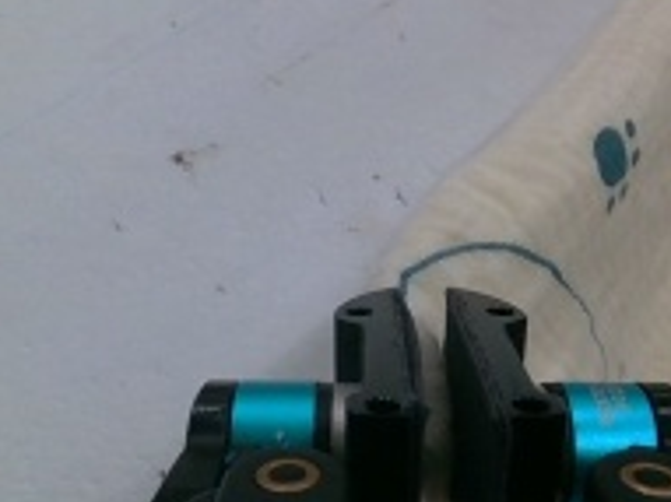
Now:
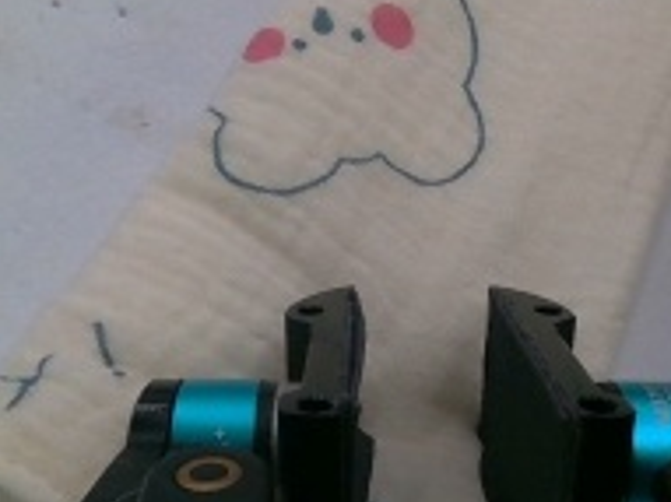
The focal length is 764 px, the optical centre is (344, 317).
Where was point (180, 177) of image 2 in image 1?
hidden
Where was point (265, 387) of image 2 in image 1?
on the gripper
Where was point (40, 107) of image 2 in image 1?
hidden
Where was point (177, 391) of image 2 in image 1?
on the gripper
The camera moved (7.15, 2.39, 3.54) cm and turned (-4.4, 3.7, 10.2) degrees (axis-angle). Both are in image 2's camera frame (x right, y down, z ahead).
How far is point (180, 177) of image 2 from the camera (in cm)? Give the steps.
In image 1: hidden, so can't triangulate
Depth ≈ 11.2 cm
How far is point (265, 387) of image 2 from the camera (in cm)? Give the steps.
In image 1: it moves with the camera, so can't triangulate
Depth ≈ 8.3 cm
